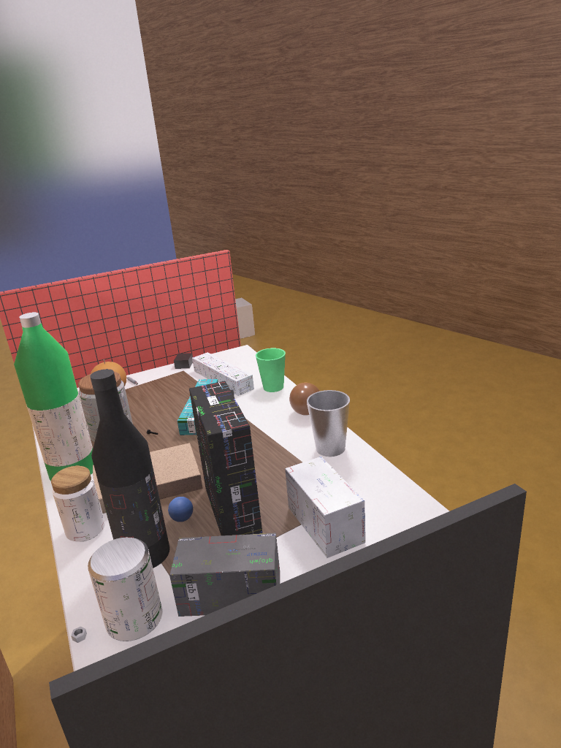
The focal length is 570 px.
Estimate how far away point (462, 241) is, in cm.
345.2
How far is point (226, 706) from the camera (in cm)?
64.2
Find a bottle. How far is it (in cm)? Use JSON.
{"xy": [52, 399], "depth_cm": 97.2}
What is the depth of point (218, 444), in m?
0.78
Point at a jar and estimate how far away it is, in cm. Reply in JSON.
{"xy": [77, 503], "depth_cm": 86.4}
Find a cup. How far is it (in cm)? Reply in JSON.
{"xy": [272, 369], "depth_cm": 127.7}
